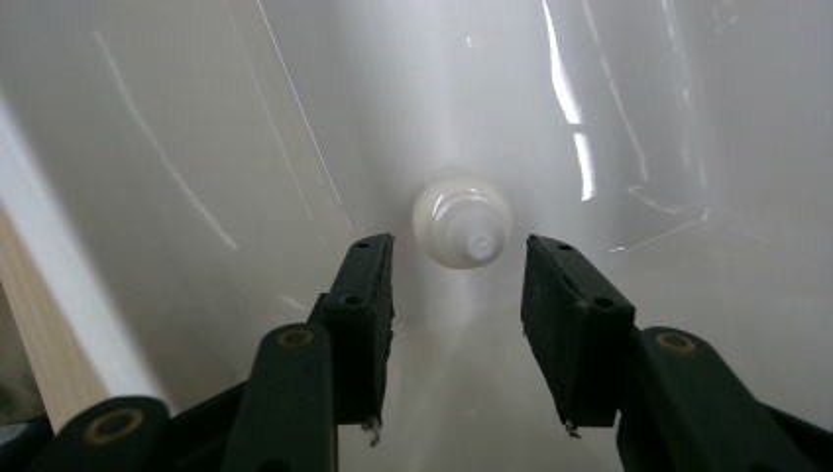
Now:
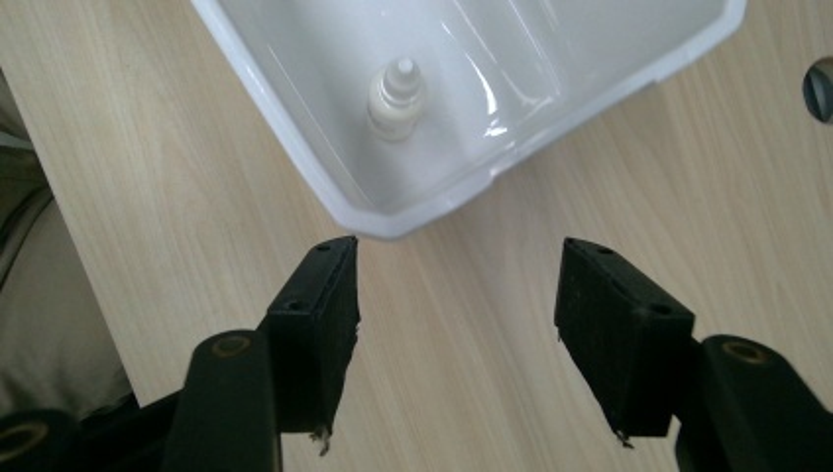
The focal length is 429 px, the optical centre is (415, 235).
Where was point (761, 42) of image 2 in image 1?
out of view
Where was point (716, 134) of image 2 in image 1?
out of view
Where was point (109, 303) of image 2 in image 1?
[45, 373]
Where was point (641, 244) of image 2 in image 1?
hidden
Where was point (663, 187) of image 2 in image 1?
[812, 365]
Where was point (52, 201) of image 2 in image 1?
hidden
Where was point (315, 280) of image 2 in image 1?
on the gripper
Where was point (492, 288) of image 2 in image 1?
[530, 443]
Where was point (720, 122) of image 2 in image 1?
out of view
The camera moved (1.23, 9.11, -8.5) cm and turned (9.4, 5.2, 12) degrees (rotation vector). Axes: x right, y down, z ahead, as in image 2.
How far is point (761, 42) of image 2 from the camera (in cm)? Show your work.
In image 1: out of view, so can't triangulate
Depth by eye ≈ 30.4 cm
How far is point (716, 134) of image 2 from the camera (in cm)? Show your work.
In image 1: out of view, so can't triangulate
Depth by eye ≈ 30.2 cm
